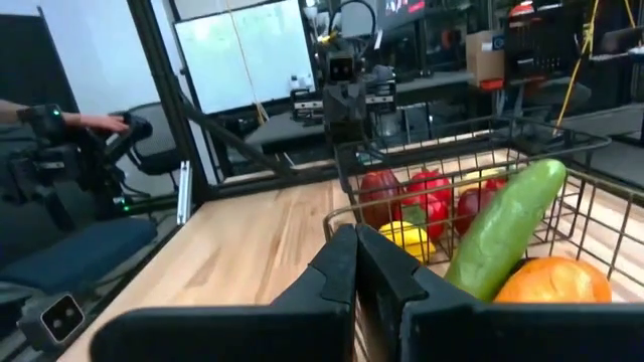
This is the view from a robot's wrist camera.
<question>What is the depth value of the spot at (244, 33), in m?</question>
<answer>3.141 meters</answer>
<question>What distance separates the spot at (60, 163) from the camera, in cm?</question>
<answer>64.7 centimeters</answer>
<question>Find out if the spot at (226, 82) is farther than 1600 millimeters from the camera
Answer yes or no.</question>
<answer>yes</answer>
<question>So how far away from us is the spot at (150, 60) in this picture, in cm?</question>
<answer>68.1 centimeters</answer>
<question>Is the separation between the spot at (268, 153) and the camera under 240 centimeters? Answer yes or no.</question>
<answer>yes</answer>
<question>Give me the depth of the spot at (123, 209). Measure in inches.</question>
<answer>31.8 inches</answer>
